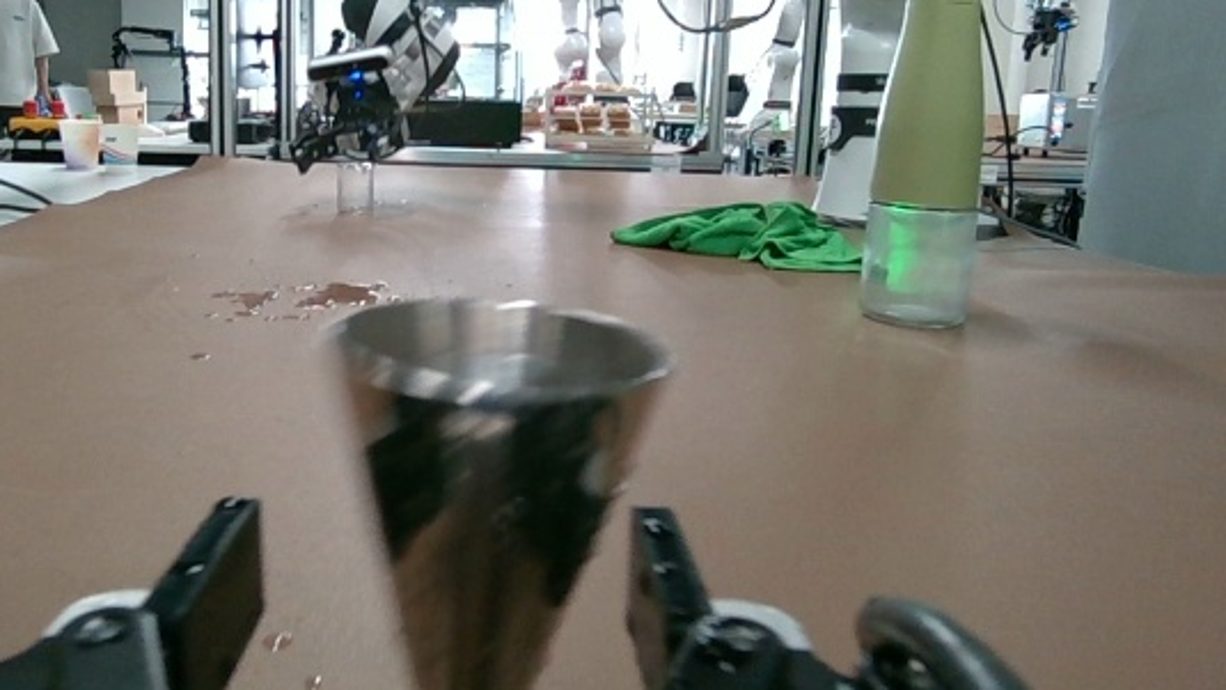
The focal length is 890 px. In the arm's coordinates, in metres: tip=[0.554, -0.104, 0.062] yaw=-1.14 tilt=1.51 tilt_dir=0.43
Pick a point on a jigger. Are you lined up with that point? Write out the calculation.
Jigger: at (500, 411)
Spot straight below the gripper: (444, 568)
Error right in the picture ≈ 0.010 m
Error up in the picture ≈ -0.041 m (measured in the arm's xy plane; from this camera angle, the point appears above the landing spot)
Picture right, in the arm's axes = (cos(yaw), sin(yaw)) = (cos(-1.14), sin(-1.14)) = (0.418, -0.909)
Picture up, in the arm's axes = (-sin(yaw), cos(yaw)) = (0.909, 0.418)
Move = error right × picture right + error up × picture up = 0.010 × (0.418, -0.909) + (-0.041) × (0.909, 0.418) = (-0.033, -0.026) m
Target = tip + move = (0.554, -0.104) + (-0.033, -0.026) = (0.521, -0.130) m
Length of the move = √((-0.033)² + (-0.026)²) = 0.042 m
Lined up (within 0.02 m)? 0.042 ≥ 0.02, so no
